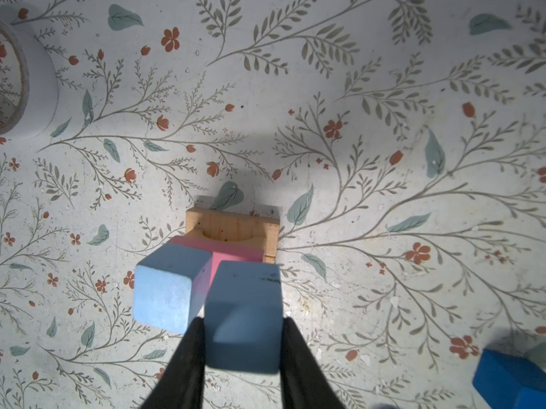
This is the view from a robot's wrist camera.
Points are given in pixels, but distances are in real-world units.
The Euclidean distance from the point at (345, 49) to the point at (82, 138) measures 23cm.
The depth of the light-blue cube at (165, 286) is 10cm.
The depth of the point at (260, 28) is 17cm.
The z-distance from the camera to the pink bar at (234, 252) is 14cm.
